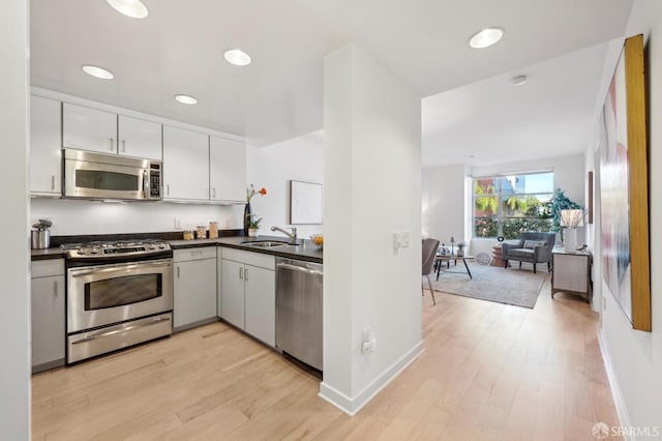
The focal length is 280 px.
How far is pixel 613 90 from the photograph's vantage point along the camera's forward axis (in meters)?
1.59

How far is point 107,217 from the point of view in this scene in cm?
296

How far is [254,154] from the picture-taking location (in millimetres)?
4184

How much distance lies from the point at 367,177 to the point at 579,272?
388cm

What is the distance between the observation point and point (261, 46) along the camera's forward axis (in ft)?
5.98

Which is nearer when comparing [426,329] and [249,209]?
[426,329]

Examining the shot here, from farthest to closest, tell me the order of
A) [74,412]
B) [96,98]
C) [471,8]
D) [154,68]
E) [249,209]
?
[249,209], [96,98], [154,68], [74,412], [471,8]

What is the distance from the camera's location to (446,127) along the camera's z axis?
4336 mm

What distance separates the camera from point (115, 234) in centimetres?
300

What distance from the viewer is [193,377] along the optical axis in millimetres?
2121

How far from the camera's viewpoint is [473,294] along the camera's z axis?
4.28 metres

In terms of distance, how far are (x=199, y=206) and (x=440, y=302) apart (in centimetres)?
351

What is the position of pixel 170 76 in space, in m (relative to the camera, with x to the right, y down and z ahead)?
(-1.28, -1.14, 2.22)

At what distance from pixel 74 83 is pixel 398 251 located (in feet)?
9.80

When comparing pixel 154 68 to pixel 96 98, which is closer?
pixel 154 68

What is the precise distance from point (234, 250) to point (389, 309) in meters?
1.72

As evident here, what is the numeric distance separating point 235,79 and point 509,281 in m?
5.49

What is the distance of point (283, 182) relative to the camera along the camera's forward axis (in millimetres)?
4602

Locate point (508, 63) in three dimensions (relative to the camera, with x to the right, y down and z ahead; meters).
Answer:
(1.24, -1.10, 1.96)

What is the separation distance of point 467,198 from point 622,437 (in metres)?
6.71

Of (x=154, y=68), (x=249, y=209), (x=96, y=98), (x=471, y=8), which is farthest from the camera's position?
(x=249, y=209)

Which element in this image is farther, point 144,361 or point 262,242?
point 262,242

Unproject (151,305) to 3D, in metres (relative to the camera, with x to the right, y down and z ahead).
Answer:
(-1.71, 0.81, 2.67)
